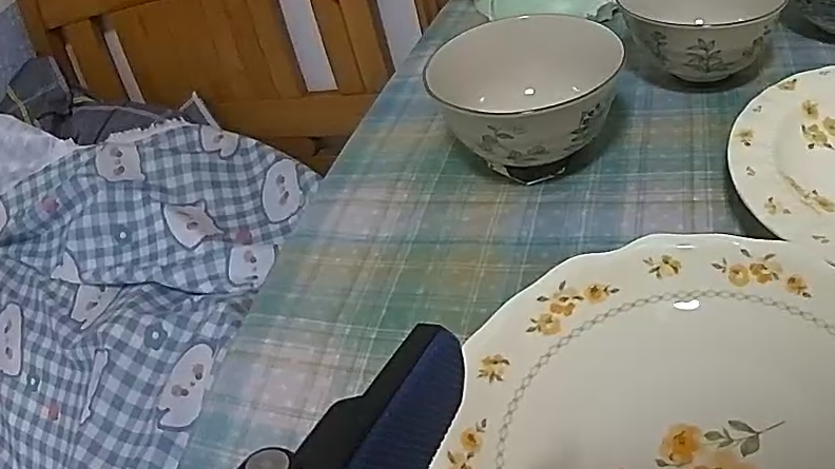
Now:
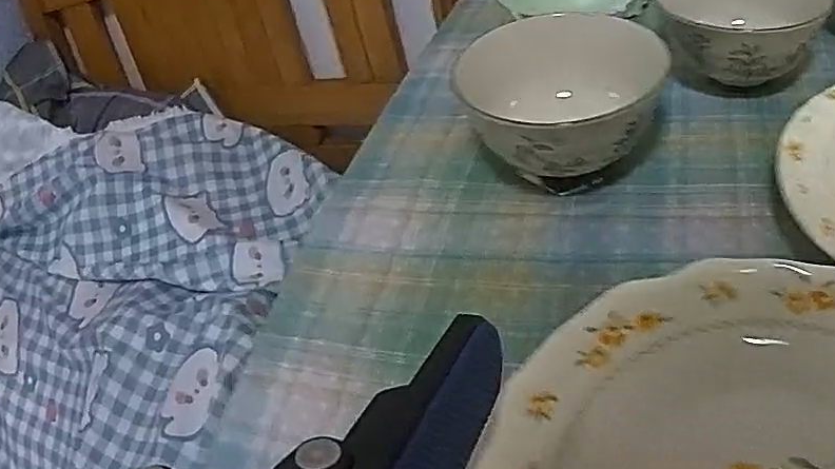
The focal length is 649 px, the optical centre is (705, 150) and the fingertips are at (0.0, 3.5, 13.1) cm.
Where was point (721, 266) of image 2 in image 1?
[666, 241]
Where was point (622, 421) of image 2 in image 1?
[569, 383]
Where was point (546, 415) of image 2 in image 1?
[498, 377]
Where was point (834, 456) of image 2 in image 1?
[771, 420]
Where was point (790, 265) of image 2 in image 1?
[732, 240]
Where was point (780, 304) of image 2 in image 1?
[722, 276]
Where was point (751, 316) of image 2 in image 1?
[694, 288]
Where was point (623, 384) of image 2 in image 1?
[572, 350]
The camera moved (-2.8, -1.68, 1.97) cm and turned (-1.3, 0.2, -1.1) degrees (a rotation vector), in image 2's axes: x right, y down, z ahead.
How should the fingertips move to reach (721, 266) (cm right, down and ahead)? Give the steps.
In image 1: (666, 241)
Lens distortion: small
With the camera's turn undone = (666, 241) rotated by (1.3, -0.2, 1.1) degrees = (662, 225)
Parallax in x = 662 - 721 = -59 px
Pixels from centre = 662 - 705 = -43 px
Depth = (focal length · move right - pixels from centre · move ahead) / parallax = (649 · (-2.8) - (-43) · 1.97) / (-59) = (-1817.2 - (-84.71)) / (-59) = -1732.49 / (-59) = 29.4 cm
Right of the camera = (x - centre x) · depth / focal length = (721 - 705) · 29.4 / 649 = 0.7 cm
Down from the camera = (y - centre y) · depth / focal length = (266 - 150) · 29.4 / 649 = 5.3 cm
From the fingertips = (right, down, depth) - fingertips = (0.7, 5.3, 29.4) - (0.0, 3.5, 13.1) = (0.7, 1.8, 16.3) cm
Is that point where the fingertips would close? no
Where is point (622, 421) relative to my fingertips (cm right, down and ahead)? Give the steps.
In image 1: (569, 383)
Lens distortion: significant, but it mostly cancels in the depth
With the camera's turn undone = (569, 383) rotated by (1.3, -0.2, 1.1) degrees = (563, 364)
Parallax in x = 563 - 622 = -59 px
Pixels from centre = 563 - 705 = -142 px
Depth = (focal length · move right - pixels from centre · move ahead) / parallax = (649 · (-2.8) - (-142) · 1.97) / (-59) = (-1817.2 - (-279.74)) / (-59) = -1537.46 / (-59) = 26.1 cm
Right of the camera ≈ -3.6 cm
Down from the camera ≈ 11.7 cm
From the fingertips = (right, down, depth) - fingertips = (-3.6, 11.7, 26.1) - (0.0, 3.5, 13.1) = (-3.6, 8.2, 13.0) cm
Is that point where the fingertips would close? no
